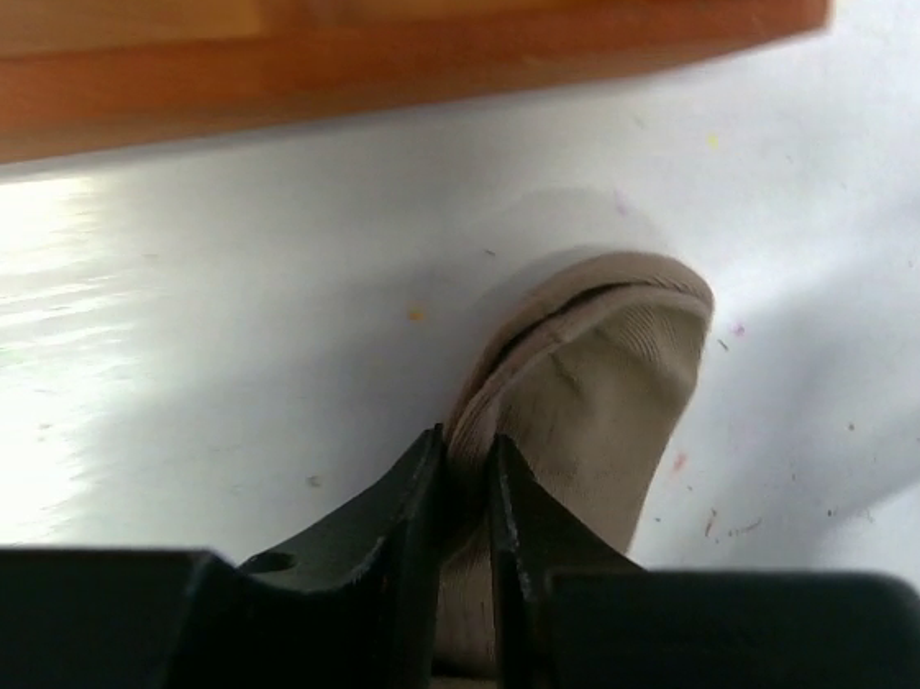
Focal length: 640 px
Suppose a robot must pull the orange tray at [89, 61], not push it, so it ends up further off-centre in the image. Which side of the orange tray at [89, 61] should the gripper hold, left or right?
left
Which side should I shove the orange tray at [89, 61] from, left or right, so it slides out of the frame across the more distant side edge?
left
